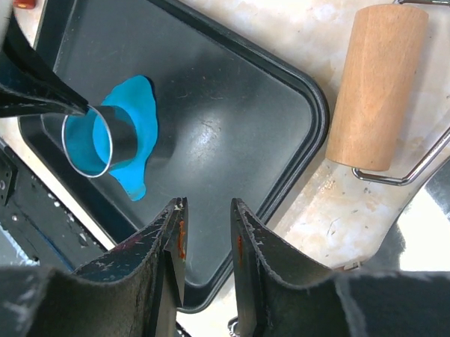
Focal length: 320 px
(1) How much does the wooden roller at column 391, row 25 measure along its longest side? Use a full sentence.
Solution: At its longest, the wooden roller at column 391, row 25 measures roughly 0.09 meters.
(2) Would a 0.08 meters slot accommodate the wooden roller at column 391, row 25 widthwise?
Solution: Yes
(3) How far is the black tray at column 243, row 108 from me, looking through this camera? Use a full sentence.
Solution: Looking through the camera, the black tray at column 243, row 108 is about 0.27 meters away.
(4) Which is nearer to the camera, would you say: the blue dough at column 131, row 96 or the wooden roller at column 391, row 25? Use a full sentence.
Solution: Looking at the blue dough at column 131, row 96 and the wooden roller at column 391, row 25, what sits nearer the lens is the wooden roller.
